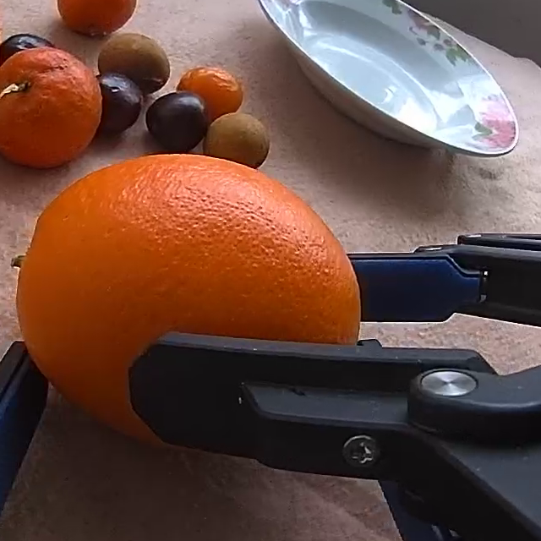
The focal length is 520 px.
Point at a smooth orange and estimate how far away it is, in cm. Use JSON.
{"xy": [166, 243], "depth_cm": 8.8}
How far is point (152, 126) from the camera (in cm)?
19.5
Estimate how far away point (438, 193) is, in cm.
24.3
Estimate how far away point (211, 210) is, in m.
0.093
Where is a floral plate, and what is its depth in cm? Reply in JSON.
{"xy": [391, 68], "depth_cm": 31.7}
